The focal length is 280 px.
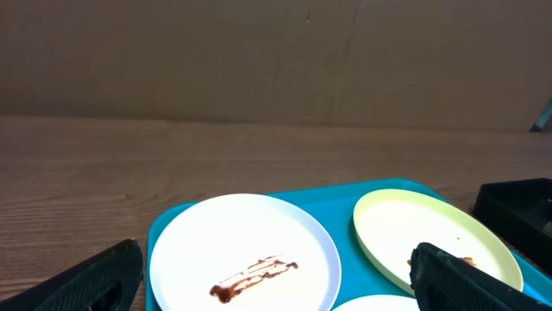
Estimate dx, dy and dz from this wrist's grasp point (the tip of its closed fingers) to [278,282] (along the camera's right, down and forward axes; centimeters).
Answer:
(0.2, 9.0, 17.9)

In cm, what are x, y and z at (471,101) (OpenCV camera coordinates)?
(51.0, -14.4, 72.9)

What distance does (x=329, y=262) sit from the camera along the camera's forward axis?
29.5 centimetres

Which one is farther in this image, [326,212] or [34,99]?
[34,99]

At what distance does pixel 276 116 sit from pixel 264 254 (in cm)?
38.2

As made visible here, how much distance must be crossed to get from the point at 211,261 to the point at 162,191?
0.476 ft

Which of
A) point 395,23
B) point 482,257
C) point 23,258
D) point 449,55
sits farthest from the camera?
point 449,55

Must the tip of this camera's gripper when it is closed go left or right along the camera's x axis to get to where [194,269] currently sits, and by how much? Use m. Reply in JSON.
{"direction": "left", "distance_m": 0.081}

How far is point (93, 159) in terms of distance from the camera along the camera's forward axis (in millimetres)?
428

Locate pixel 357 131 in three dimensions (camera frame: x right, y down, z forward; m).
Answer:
(0.189, -0.058, 0.659)

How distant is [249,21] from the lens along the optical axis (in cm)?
51.3

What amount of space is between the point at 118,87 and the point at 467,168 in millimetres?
709

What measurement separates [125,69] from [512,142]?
3.084ft

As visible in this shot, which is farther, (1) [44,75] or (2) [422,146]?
(2) [422,146]

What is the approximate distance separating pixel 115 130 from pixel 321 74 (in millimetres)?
423

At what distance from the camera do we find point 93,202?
0.348m

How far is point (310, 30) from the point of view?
1.791 ft

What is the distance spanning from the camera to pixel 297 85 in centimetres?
60.0

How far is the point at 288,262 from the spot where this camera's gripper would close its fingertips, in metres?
0.217

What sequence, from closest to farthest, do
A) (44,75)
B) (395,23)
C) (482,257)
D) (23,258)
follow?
(23,258)
(482,257)
(44,75)
(395,23)

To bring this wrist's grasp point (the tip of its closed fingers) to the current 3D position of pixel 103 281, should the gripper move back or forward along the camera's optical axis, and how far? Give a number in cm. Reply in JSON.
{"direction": "back", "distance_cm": 2.1}

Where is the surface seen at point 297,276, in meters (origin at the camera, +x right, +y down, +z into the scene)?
(0.020, 0.121, 0.283)

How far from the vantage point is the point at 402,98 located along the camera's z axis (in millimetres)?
678

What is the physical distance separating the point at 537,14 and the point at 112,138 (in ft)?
3.085

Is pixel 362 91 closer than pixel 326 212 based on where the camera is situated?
No

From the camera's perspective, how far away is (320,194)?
0.407m

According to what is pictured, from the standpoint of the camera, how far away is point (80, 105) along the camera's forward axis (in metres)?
0.535
